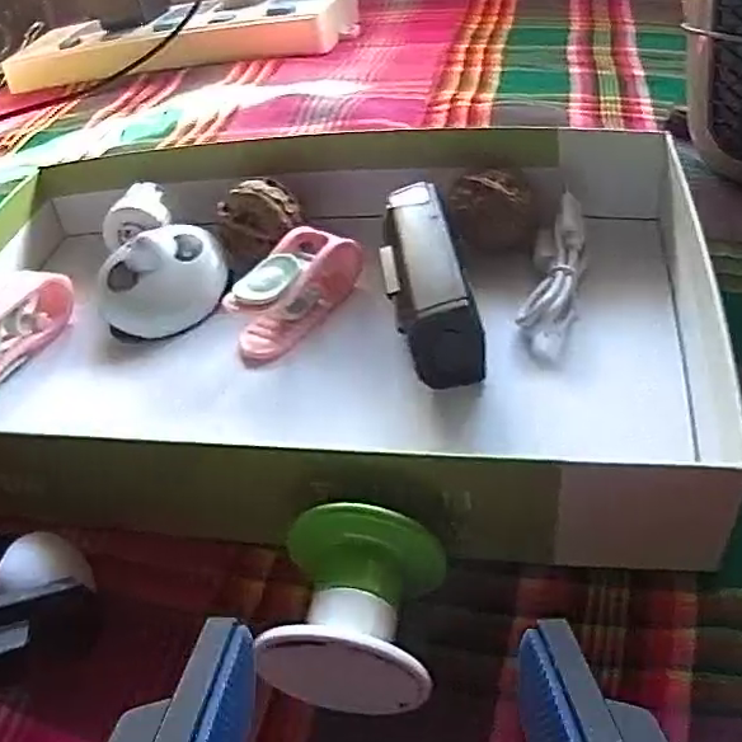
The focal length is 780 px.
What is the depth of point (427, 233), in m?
0.215
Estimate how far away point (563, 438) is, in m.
0.193
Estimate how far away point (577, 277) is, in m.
0.228
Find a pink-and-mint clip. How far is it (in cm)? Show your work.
Pixel: (310, 269)
Opposite edges: (239, 341), (346, 238)
Size in the image = sqrt((346 - 239)^2 + (341 - 238)^2) = 149 px
Real size: about 4.5 cm
Depth = focal length * real size / size in the image = 780 * 4.5 / 149 = 23.6 cm
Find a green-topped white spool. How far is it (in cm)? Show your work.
Pixel: (367, 557)
Opposite edges: (338, 711), (362, 504)
Size in the image = sqrt((362 - 338)^2 + (711 - 504)^2) = 208 px
Real size: about 4.1 cm
Depth = focal length * real size / size in the image = 780 * 4.1 / 208 = 15.4 cm
